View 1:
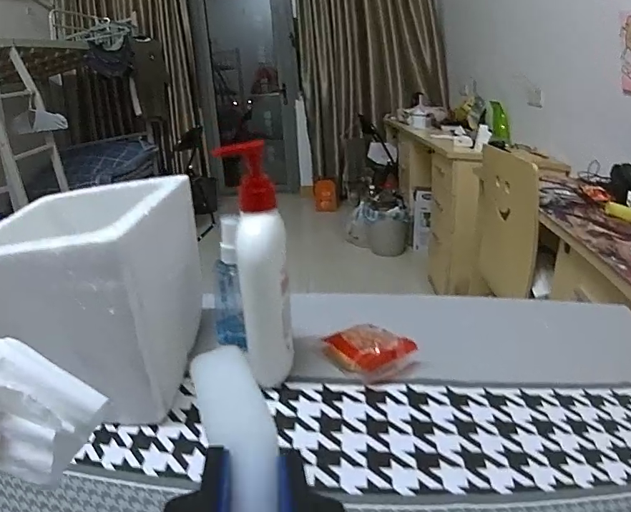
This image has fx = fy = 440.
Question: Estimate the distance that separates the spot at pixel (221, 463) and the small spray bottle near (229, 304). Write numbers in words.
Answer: twelve inches

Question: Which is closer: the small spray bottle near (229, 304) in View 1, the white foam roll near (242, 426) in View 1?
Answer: the white foam roll

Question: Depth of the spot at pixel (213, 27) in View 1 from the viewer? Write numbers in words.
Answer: one hundred thirty-seven inches

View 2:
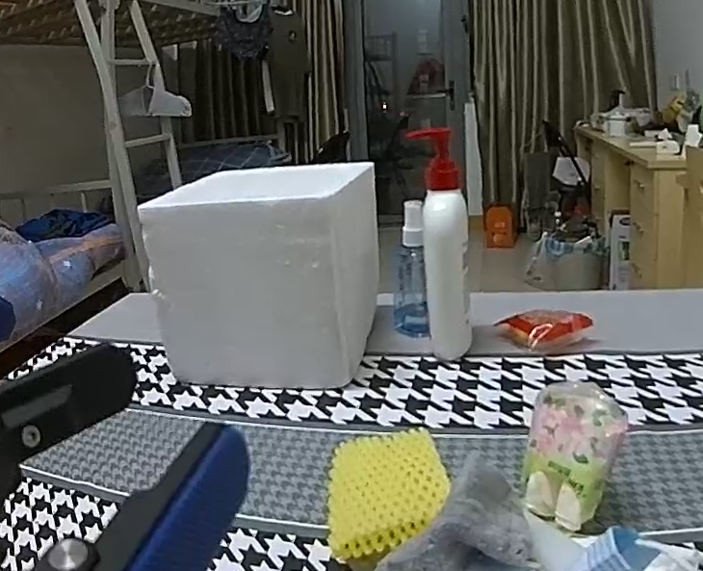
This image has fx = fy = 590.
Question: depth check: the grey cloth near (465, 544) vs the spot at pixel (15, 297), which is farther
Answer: the spot at pixel (15, 297)

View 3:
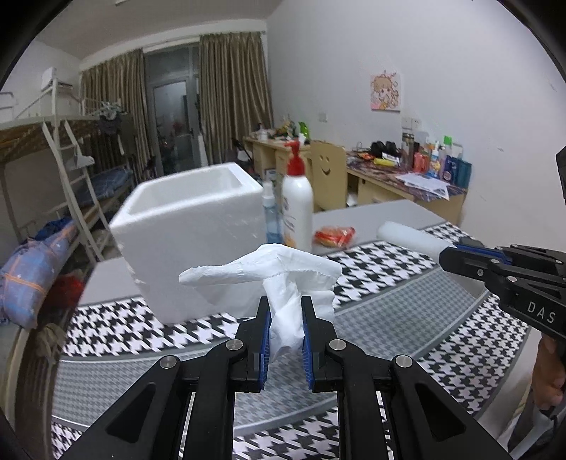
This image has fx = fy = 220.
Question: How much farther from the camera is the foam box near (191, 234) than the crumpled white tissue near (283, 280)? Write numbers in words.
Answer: four inches

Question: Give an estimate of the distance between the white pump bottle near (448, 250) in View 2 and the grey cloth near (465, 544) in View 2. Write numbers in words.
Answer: eleven inches

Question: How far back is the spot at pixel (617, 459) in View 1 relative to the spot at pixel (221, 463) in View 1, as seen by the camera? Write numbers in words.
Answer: six inches

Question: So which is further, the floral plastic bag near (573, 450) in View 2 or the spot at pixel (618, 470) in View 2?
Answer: the spot at pixel (618, 470) in View 2

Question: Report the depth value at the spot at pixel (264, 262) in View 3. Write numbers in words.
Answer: five inches

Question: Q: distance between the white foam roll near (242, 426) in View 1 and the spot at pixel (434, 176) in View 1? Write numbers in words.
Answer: seventy-eight inches

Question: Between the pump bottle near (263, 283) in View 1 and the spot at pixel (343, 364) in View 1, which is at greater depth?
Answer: the spot at pixel (343, 364) in View 1

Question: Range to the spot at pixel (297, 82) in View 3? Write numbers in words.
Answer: eighty-six inches

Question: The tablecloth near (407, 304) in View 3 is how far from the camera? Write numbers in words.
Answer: eleven inches

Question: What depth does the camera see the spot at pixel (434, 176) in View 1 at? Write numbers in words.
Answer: seventy-eight inches

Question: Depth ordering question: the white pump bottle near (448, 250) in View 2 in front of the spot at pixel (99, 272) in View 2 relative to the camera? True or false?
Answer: true

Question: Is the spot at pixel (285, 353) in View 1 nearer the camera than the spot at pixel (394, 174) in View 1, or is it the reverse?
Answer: the spot at pixel (285, 353) in View 1

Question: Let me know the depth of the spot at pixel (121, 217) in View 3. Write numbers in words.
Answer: seven inches

